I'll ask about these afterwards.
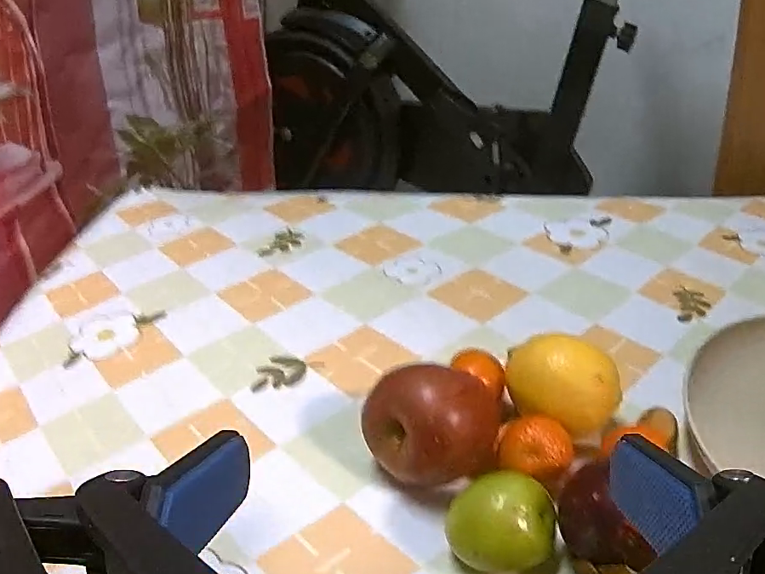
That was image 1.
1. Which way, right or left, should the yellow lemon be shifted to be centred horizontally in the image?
left
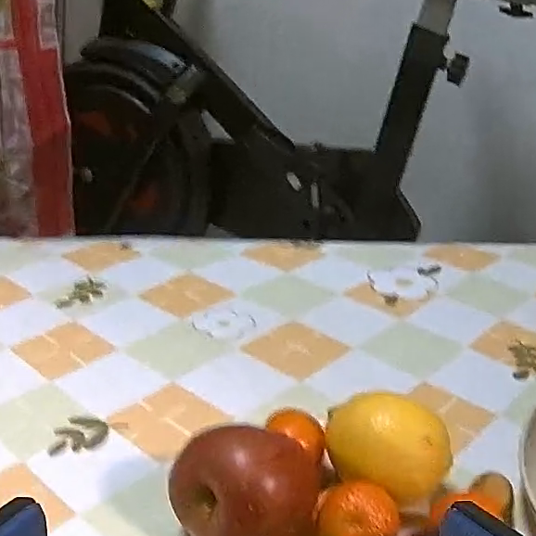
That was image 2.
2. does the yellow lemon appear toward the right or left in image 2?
right
